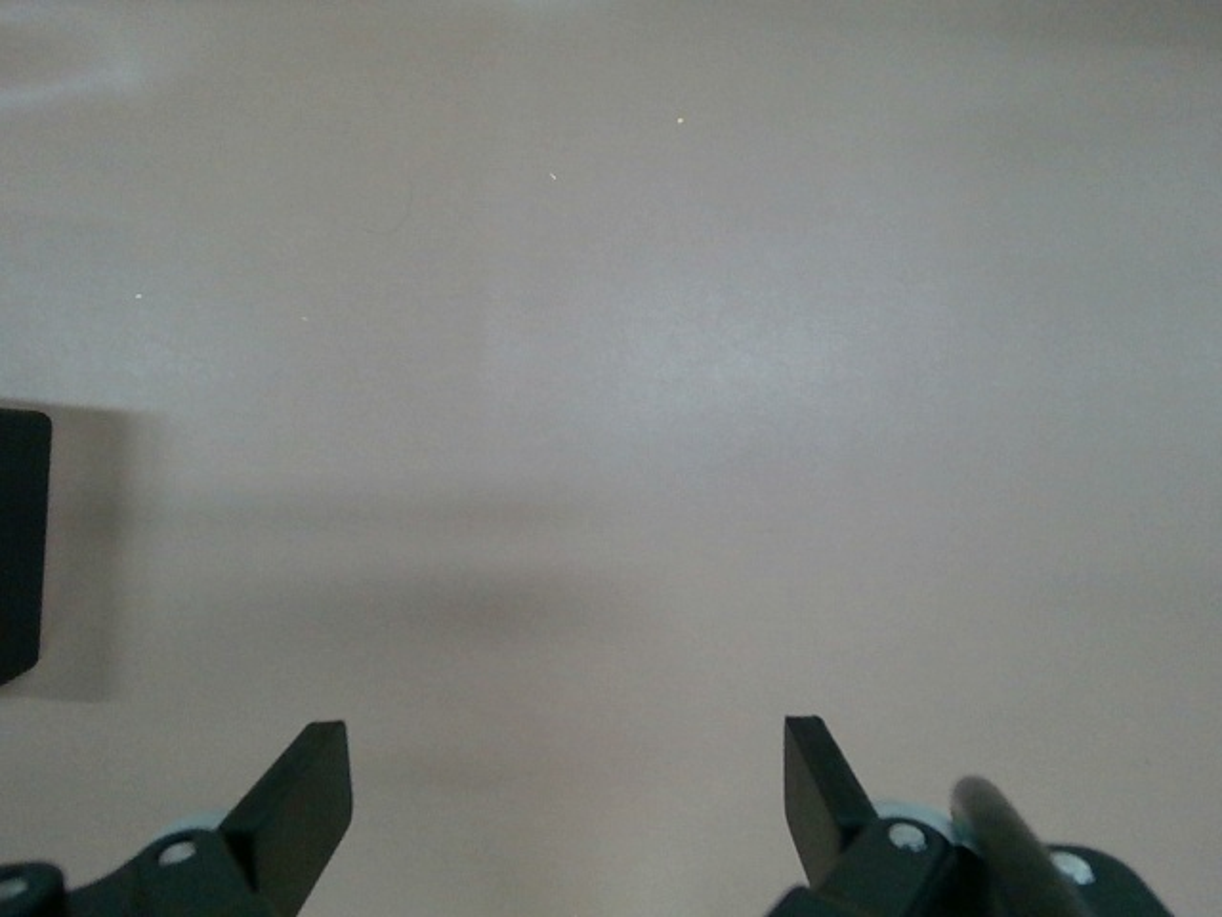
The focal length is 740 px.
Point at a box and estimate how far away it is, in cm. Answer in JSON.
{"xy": [21, 545], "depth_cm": 60.1}
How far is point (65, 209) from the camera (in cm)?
61.6
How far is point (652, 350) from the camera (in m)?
0.632
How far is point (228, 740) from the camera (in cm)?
64.5
